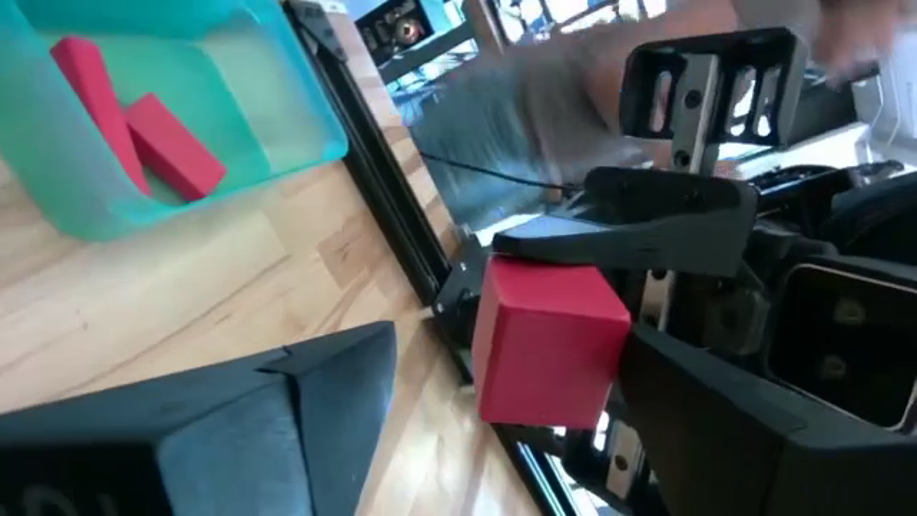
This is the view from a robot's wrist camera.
the teal bin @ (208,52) lateral offset from jaws (cm; use signs: + is right):
-19.5
the red bar block @ (176,156) lateral offset from jaws (cm; count right as positive):
-17.5
TCP approach offset of the teal bin (cm):
26.8
remaining stroke from the fingertips to the red bar block @ (176,156) (cm):
17.2
